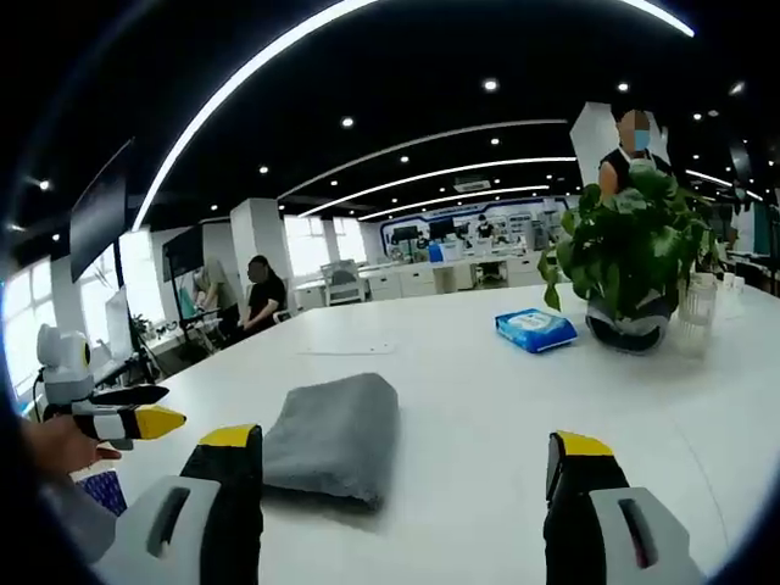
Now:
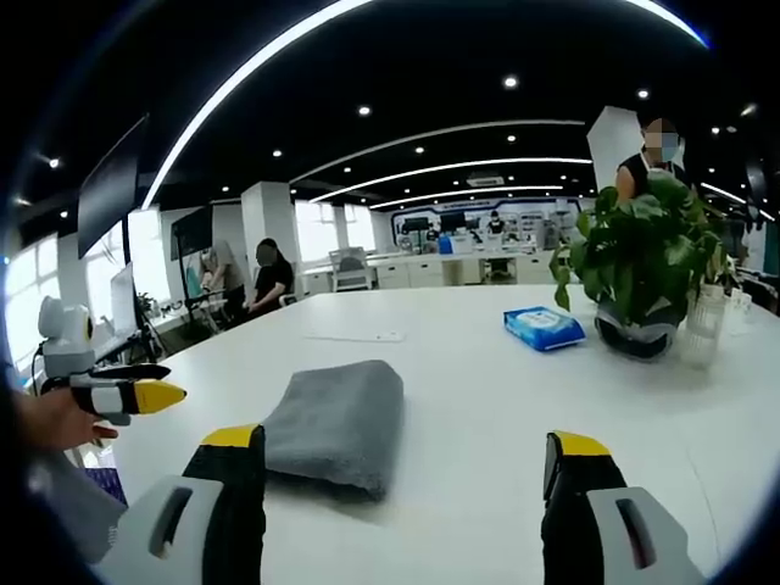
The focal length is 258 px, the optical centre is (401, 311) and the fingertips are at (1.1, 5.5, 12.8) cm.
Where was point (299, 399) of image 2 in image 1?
[295, 415]
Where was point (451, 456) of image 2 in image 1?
[448, 463]
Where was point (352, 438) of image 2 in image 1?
[348, 451]
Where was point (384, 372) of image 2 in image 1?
[378, 384]
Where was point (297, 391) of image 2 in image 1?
[293, 408]
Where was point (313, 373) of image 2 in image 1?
[308, 389]
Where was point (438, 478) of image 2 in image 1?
[435, 486]
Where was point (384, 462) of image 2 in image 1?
[381, 473]
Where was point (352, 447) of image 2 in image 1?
[348, 460]
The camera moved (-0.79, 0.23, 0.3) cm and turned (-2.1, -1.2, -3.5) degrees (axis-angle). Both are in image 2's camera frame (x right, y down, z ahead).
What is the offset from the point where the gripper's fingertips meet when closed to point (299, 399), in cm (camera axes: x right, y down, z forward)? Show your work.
Same point in image 1: (295, 415)
Lens distortion: too large to triangulate
Depth ≈ 28.8 cm
Right of the camera ≈ -12.7 cm
Down from the camera ≈ 10.8 cm
From the fingertips = (right, down, depth) − fingertips = (-12.7, 10.8, 28.8) − (1.1, 5.5, 12.8) = (-13.8, 5.3, 16.0) cm
Between the fingers? no
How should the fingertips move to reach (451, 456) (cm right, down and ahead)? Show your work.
Same point in image 1: (448, 463)
Lens distortion: too large to triangulate
Depth ≈ 22.0 cm
Right of the camera ≈ 4.8 cm
Down from the camera ≈ 14.1 cm
From the fingertips = (right, down, depth) − fingertips = (4.8, 14.1, 22.0) − (1.1, 5.5, 12.8) = (3.7, 8.6, 9.2) cm
Between the fingers? no
